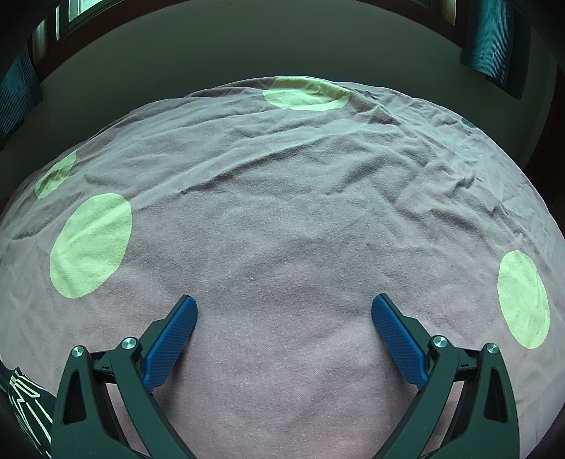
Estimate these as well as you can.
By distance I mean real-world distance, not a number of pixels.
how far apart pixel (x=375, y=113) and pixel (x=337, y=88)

The actual distance between pixel (x=375, y=113) and pixel (x=337, y=88) is close to 65 millimetres.

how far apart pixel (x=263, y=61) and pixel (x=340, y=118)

The actual distance between pixel (x=263, y=61) and pixel (x=340, y=118) is close to 201 millimetres.

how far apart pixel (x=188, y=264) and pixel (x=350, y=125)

The actual distance between pixel (x=188, y=264) and pixel (x=350, y=125) is close to 184 millimetres.

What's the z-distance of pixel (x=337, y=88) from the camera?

The estimated depth of pixel (x=337, y=88) from the camera is 217 millimetres.

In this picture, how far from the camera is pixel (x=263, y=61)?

Along the camera's viewing axis, pixel (x=263, y=61) is 262 millimetres out.

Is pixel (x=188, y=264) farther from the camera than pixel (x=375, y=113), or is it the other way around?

Seen from the camera, of pixel (x=188, y=264) and pixel (x=375, y=113) the further one is pixel (x=375, y=113).

